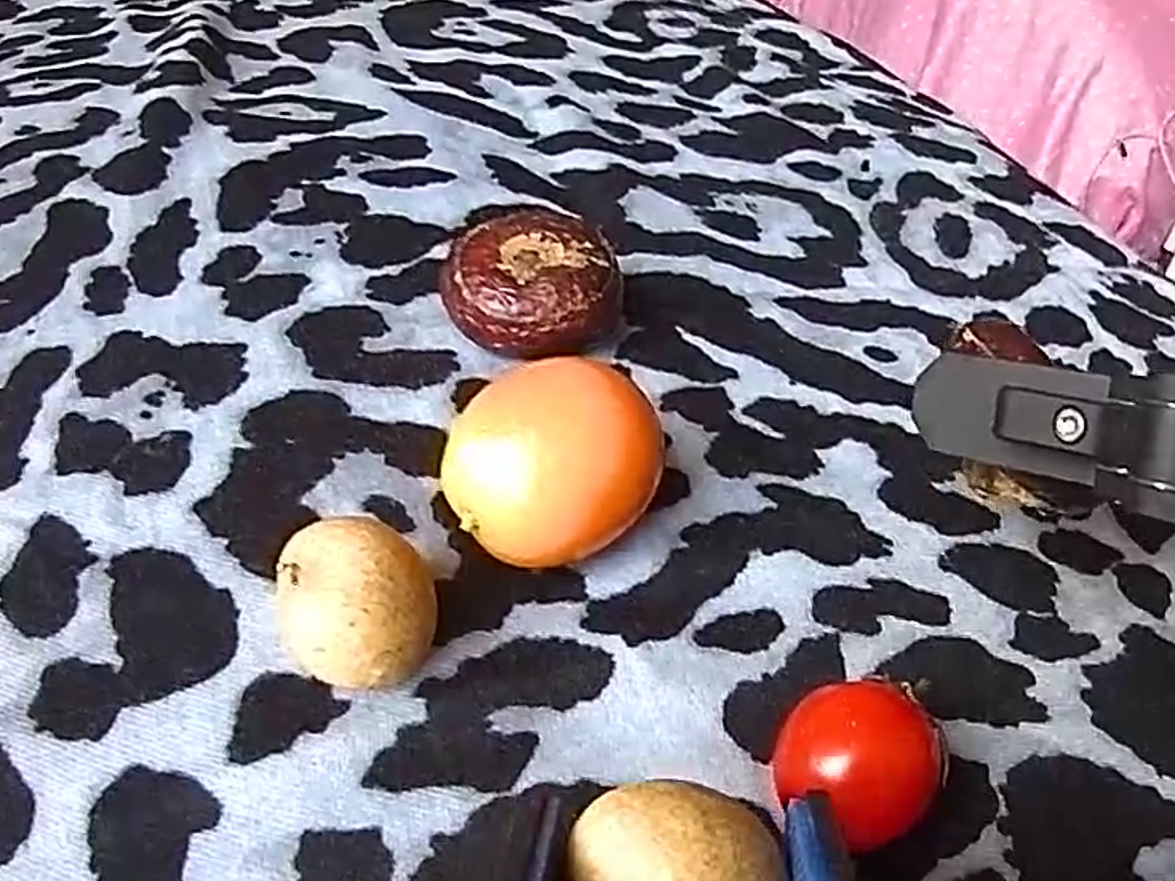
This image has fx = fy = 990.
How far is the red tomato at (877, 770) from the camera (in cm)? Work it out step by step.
Real size: about 2.8 cm
Edges: (791, 710), (930, 807)
Size in the image = sqrt((930 - 791)^2 + (807 - 710)^2) = 169 px
Distance from the camera = focal length * real size / size in the image = 990 * 2.8 / 169 = 16.4 cm
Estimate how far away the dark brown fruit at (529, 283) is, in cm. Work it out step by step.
Real size: about 4.2 cm
Edges: (438, 283), (622, 283)
Size in the image = 622 - 438 = 184 px
Distance from the camera = focal length * real size / size in the image = 990 * 4.2 / 184 = 22.6 cm
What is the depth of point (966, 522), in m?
0.218
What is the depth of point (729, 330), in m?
0.246
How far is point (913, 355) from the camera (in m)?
0.259
